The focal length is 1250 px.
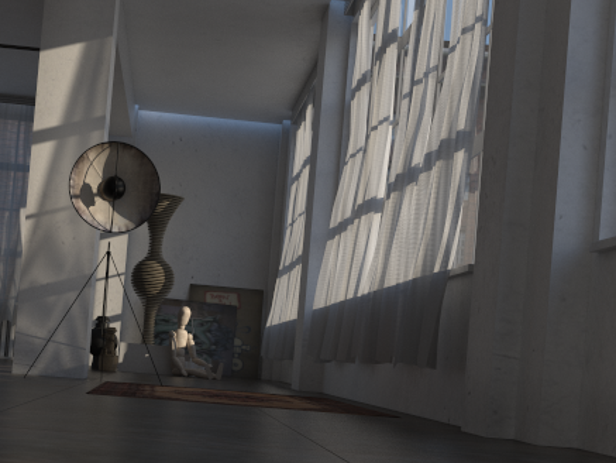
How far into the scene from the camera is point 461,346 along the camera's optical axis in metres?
6.76

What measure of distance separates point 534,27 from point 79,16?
18.8 feet

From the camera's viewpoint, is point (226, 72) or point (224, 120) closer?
point (226, 72)

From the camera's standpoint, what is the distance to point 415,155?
824 cm

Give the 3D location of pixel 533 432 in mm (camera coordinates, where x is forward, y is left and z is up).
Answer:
(5301, -966, -860)

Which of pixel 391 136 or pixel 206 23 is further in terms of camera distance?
pixel 206 23

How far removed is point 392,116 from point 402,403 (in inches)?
112

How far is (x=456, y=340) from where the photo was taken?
691 centimetres

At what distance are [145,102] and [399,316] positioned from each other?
1189 centimetres

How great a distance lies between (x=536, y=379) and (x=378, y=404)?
392cm

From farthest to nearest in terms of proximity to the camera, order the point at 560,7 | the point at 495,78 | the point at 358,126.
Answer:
the point at 358,126 → the point at 495,78 → the point at 560,7

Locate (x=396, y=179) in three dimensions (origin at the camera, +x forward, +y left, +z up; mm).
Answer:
(8472, -597, 342)

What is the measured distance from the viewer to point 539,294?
5.44m

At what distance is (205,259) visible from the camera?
19445mm

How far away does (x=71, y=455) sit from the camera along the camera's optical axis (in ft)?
9.56

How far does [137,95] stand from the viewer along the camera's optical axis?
1831cm

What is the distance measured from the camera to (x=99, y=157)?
1004 centimetres

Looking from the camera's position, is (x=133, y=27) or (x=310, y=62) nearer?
(x=133, y=27)

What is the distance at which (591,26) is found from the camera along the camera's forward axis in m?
5.43

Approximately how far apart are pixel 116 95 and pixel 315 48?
109 inches

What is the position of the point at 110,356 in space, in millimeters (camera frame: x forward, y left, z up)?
(15148, 2409, -1523)

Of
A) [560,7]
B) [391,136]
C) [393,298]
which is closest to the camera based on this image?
[560,7]

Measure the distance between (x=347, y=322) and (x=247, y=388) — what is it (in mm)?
2127
